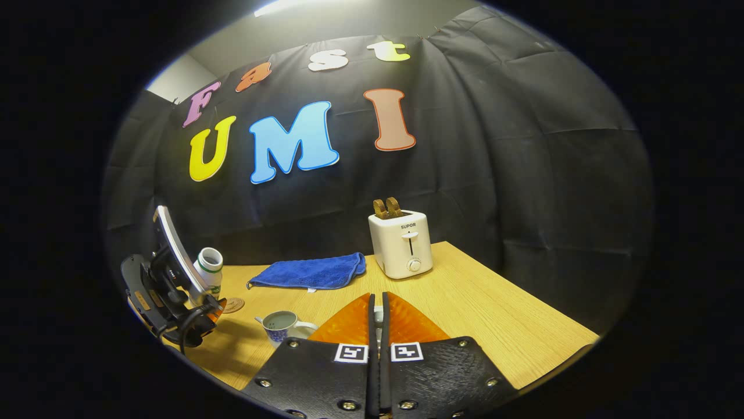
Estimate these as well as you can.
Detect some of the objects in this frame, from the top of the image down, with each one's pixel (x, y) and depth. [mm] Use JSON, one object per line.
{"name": "blue letter M", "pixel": [308, 129], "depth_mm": 603}
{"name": "brown letter I", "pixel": [394, 135], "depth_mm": 639}
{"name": "white toaster", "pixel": [401, 245], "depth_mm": 410}
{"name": "blue cloth", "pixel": [332, 273], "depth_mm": 462}
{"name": "round wooden coaster", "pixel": [234, 304], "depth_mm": 325}
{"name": "blue and white cup", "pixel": [278, 326], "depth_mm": 201}

